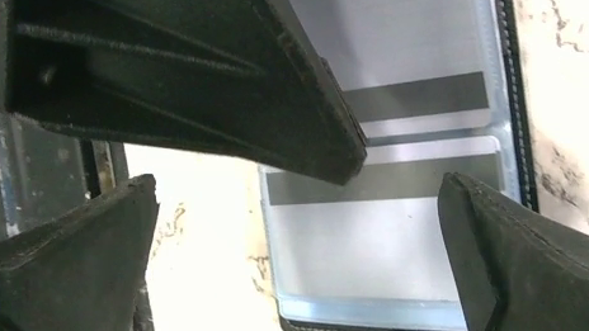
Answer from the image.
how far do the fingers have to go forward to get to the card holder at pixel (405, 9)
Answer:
It's 1.9 in.
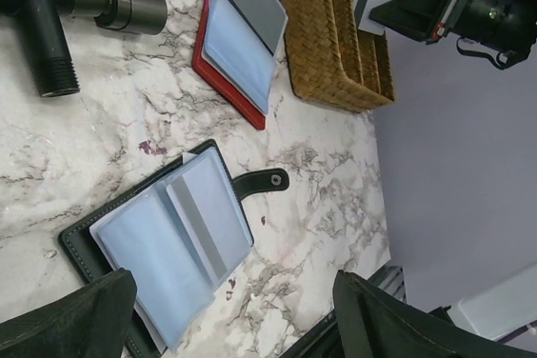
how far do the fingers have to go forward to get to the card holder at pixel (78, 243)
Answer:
It's 1.8 in.
